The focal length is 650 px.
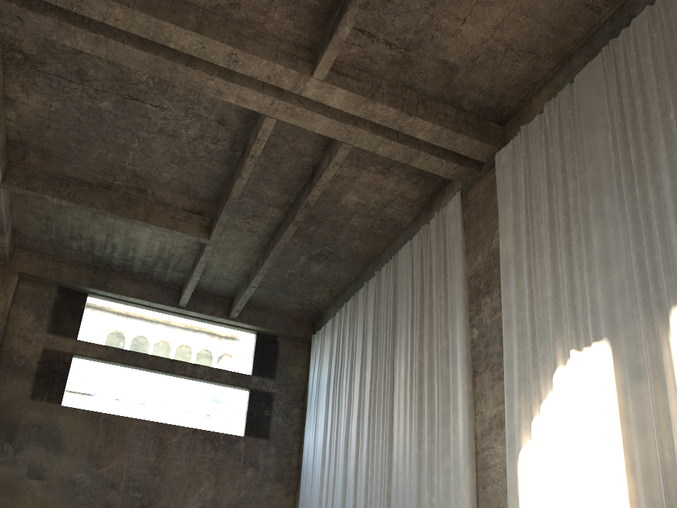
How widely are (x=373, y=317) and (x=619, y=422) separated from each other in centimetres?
790

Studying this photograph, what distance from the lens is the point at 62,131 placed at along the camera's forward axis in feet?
42.0

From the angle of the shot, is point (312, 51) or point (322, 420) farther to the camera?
point (322, 420)

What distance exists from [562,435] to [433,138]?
569 centimetres

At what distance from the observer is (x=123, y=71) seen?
11.5m

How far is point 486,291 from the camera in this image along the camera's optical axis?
10896 mm

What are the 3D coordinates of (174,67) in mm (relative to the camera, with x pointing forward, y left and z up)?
(10571, 2551, 2852)

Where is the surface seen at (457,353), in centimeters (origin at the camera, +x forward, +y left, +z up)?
(1091, -203, -168)

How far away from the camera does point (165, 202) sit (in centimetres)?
1455

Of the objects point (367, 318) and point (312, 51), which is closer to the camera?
point (312, 51)

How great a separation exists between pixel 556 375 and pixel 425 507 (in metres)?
3.53

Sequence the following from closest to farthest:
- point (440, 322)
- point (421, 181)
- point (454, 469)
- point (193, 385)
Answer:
point (454, 469), point (440, 322), point (421, 181), point (193, 385)

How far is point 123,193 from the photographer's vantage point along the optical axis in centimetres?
1437

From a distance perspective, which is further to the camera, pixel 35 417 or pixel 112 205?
pixel 35 417

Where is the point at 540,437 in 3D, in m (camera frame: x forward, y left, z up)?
(8.33, -2.68, -2.42)

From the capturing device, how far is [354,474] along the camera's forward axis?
1325 centimetres

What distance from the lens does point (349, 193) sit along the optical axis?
13872mm

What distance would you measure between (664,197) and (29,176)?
11869 millimetres

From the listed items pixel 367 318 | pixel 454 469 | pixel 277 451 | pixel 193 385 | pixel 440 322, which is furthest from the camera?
pixel 193 385

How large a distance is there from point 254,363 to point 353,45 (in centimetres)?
1012

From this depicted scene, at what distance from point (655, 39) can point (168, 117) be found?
799cm

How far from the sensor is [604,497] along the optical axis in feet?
23.1

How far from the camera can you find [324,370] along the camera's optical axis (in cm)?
1686
